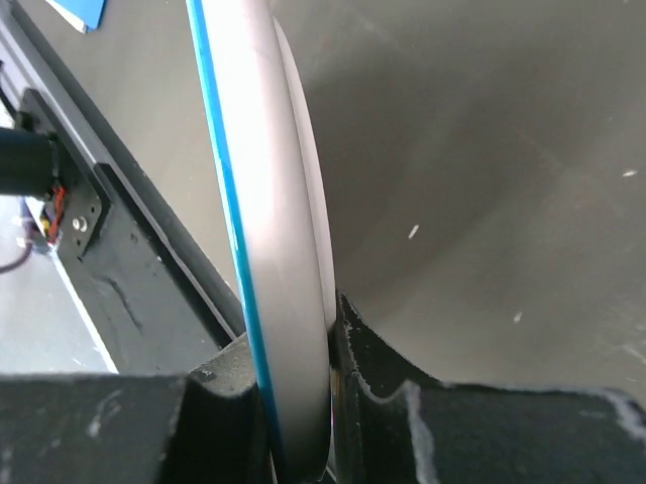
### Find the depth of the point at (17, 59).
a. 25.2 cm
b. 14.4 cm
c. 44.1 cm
c

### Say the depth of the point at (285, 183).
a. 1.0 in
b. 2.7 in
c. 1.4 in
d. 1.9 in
b

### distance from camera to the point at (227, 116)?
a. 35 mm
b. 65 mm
b

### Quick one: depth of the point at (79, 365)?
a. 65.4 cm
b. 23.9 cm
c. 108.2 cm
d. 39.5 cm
d

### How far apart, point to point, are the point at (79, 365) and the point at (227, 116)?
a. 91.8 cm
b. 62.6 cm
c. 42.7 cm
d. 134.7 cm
c

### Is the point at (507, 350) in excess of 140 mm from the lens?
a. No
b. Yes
b

